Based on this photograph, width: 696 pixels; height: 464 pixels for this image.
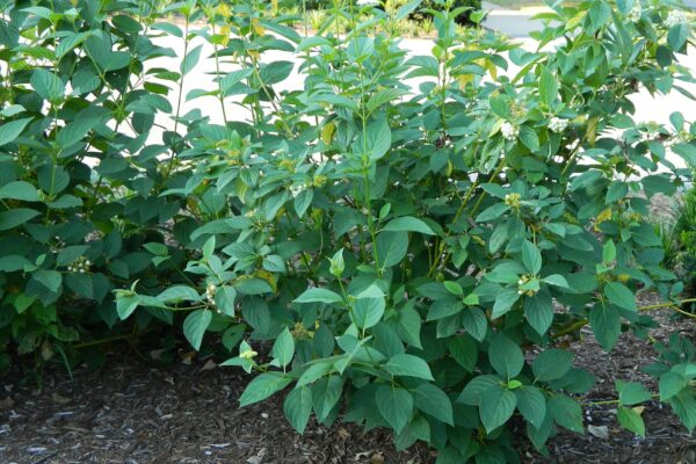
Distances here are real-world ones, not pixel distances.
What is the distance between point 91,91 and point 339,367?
1.44 meters

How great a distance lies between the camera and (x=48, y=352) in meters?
2.91

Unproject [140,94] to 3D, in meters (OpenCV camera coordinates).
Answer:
(-0.69, -0.46, 2.90)

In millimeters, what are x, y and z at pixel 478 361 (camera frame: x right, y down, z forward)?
(381, 378, 2545)

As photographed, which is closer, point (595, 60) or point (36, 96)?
point (595, 60)

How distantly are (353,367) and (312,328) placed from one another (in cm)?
48

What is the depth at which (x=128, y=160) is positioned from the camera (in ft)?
9.32

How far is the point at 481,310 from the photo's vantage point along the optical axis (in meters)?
2.43

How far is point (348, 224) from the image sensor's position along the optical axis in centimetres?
231

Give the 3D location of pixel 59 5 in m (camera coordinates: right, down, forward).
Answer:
(-0.91, -0.72, 2.76)

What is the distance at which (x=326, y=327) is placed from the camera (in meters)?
2.36

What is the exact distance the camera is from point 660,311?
3.85m

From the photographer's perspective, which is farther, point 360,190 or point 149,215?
point 149,215

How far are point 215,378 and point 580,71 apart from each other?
1693 millimetres

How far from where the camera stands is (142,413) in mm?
2953

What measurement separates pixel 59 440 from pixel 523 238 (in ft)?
5.32

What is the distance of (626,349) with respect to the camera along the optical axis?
137 inches

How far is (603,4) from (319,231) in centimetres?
98

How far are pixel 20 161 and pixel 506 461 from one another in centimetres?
177

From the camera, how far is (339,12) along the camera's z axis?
2451 millimetres

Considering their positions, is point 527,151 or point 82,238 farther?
point 82,238
